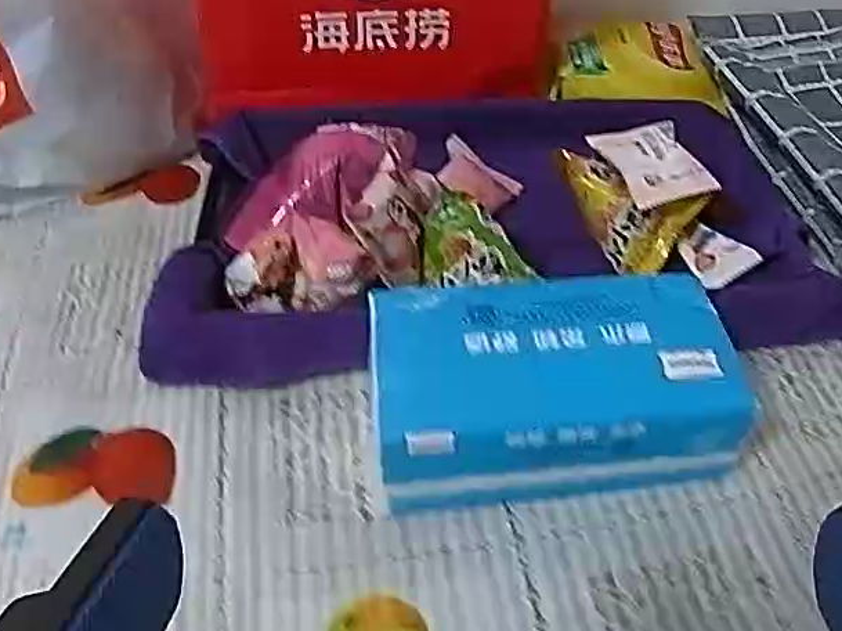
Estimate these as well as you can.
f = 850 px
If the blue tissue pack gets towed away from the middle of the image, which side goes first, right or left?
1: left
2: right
2
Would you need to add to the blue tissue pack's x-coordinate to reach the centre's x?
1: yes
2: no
2
